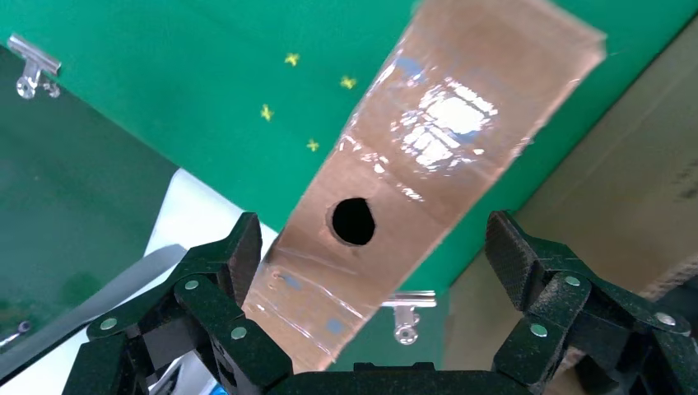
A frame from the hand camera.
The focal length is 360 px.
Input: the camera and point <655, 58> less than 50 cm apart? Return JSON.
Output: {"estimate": true}
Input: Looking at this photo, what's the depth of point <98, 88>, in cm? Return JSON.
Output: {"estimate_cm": 43}
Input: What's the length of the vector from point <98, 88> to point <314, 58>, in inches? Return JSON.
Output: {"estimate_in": 11}
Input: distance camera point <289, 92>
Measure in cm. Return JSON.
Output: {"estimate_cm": 37}
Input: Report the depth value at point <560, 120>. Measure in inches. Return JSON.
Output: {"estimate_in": 12}
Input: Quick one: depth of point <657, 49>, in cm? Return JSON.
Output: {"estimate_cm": 27}
